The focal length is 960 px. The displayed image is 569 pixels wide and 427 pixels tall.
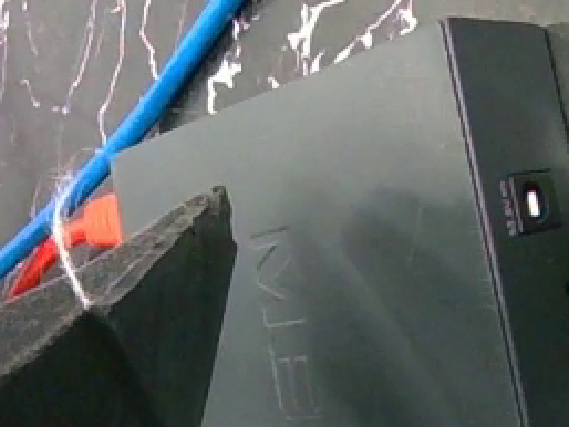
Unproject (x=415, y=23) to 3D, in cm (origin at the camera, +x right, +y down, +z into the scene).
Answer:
(2.5, -3.5, 17.6)

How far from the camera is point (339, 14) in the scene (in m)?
0.191

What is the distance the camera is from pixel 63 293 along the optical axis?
4.22 inches

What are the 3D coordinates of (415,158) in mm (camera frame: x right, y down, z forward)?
(20, -8, 141)

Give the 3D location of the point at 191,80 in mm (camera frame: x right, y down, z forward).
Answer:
(-21, -32, 234)

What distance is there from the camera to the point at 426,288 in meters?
0.143

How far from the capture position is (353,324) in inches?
6.14

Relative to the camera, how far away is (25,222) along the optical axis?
30.8 centimetres

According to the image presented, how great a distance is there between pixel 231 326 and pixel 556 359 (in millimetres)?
63

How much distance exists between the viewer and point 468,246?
0.445ft

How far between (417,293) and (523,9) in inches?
2.02

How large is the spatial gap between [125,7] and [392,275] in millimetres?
136

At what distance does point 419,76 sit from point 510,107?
15mm

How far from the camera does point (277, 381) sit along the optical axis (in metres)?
0.172

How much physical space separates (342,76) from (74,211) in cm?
13.7

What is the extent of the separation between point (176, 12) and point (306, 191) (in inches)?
3.68

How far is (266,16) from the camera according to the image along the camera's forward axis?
0.686 feet

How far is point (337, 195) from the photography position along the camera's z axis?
15.5cm
